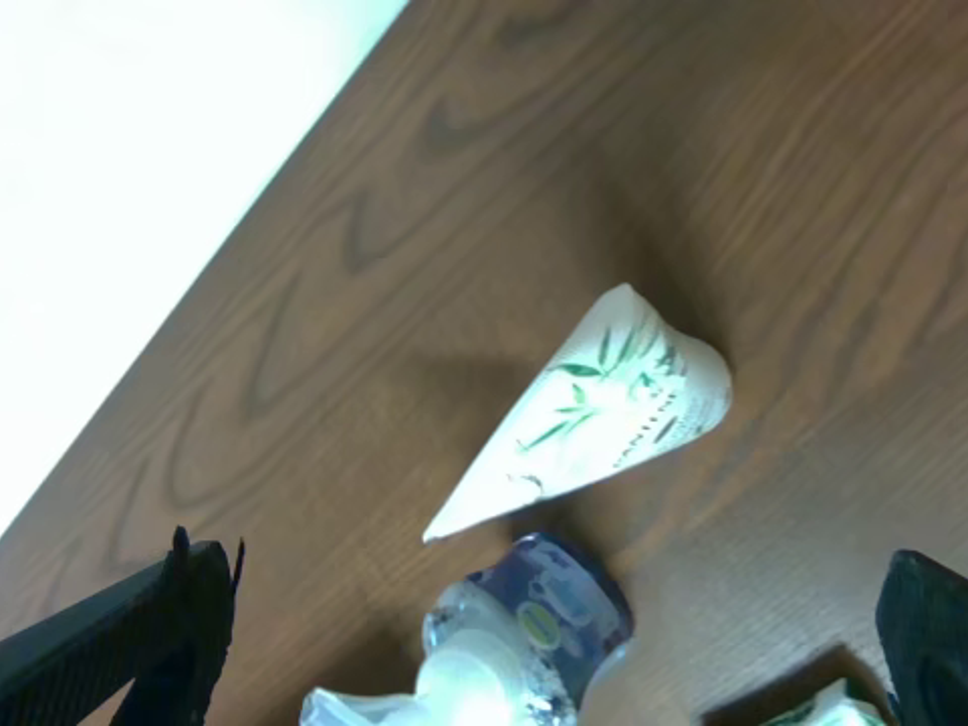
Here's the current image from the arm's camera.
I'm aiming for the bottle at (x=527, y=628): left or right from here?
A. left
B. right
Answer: A. left
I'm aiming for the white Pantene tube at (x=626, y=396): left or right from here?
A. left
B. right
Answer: B. right
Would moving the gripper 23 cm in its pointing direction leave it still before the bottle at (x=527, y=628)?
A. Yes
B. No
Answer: B. No
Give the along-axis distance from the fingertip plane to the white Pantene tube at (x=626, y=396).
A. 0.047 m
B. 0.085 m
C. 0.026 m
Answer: B. 0.085 m
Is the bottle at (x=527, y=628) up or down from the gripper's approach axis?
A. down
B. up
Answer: A. down
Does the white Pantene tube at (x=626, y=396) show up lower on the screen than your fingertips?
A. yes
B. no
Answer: B. no
